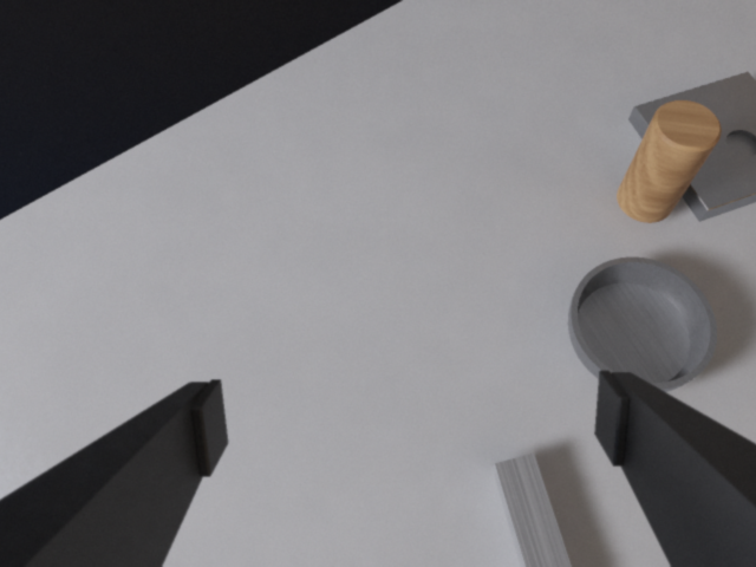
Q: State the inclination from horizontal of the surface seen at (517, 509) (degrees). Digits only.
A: 0
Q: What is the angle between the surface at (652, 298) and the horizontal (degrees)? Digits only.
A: 1
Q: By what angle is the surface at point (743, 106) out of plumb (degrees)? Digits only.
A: 90
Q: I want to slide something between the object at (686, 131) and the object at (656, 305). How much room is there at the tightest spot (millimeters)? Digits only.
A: 34
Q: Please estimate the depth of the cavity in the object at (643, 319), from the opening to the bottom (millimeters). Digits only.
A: 17
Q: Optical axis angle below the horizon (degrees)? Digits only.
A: 63
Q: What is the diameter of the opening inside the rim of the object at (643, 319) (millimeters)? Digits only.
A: 61
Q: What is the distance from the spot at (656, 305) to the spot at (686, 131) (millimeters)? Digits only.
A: 84
